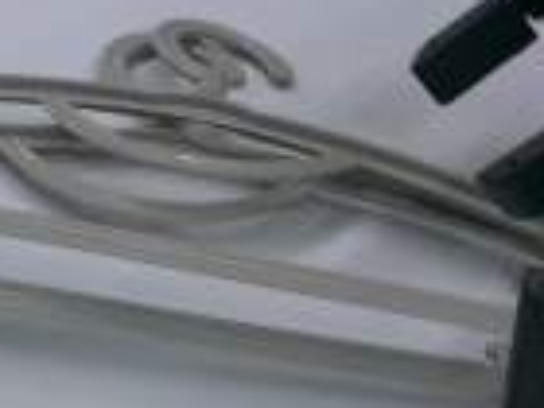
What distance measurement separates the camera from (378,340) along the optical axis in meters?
0.288

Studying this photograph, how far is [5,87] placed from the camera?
12.45 inches

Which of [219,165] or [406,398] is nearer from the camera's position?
[406,398]

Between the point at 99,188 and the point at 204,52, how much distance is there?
12.1 cm

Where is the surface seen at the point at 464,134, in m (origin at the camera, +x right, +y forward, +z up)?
(0.081, 0.388, 0.030)

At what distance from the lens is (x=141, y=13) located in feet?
1.392

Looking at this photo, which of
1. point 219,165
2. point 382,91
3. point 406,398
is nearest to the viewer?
point 406,398

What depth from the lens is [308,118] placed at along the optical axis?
38.2 cm

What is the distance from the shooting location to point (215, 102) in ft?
1.105

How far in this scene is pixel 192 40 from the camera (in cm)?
40.8

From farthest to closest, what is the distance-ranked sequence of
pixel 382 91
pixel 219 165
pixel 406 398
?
pixel 382 91, pixel 219 165, pixel 406 398

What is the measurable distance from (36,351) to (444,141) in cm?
20.9

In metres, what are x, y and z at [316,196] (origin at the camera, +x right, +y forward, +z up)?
(0.016, 0.337, 0.003)

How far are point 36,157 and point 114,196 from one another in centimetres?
3.5

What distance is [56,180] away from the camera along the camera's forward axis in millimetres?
302

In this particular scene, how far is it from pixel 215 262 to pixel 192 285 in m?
0.012

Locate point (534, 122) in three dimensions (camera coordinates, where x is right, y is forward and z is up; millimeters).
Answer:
(114, 404, 36)

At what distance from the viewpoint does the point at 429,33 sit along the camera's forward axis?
45.8 centimetres

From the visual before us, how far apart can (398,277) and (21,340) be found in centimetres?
13.7

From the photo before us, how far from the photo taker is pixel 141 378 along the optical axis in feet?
0.825

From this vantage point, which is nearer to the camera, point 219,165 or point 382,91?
point 219,165
